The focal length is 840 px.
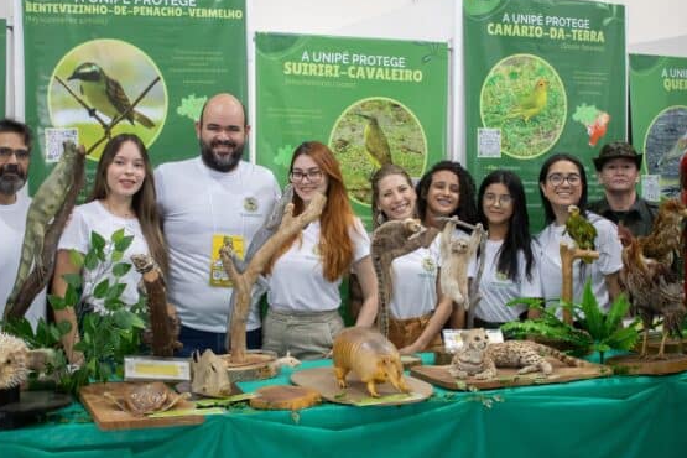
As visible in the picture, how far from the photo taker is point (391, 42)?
426 centimetres

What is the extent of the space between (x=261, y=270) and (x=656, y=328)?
1.58 metres

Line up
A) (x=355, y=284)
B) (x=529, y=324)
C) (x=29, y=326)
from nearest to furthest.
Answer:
(x=29, y=326) < (x=529, y=324) < (x=355, y=284)

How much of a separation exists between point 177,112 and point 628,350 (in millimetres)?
2273

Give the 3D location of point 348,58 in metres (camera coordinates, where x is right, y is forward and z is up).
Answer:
(0.02, 4.22, 0.86)

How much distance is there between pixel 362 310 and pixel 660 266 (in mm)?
1142

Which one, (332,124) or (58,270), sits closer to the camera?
(58,270)

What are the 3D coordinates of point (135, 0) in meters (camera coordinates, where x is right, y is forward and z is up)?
(-0.95, 3.84, 1.04)

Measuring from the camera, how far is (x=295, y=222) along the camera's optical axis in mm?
2743

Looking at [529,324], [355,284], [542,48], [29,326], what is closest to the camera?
[29,326]

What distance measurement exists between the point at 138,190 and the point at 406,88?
164cm

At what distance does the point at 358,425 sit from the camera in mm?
2220

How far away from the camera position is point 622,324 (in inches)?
111

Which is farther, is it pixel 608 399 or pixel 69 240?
pixel 69 240

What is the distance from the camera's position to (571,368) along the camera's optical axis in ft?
8.52

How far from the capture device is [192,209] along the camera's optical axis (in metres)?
3.56

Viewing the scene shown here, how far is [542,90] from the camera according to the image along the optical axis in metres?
4.51

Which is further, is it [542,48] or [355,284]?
[542,48]

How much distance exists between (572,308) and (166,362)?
58.5 inches

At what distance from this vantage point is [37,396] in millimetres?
2159

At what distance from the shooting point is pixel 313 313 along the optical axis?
3281 millimetres

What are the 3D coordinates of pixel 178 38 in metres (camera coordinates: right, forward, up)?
(-0.77, 3.92, 0.89)

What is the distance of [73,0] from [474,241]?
2181mm
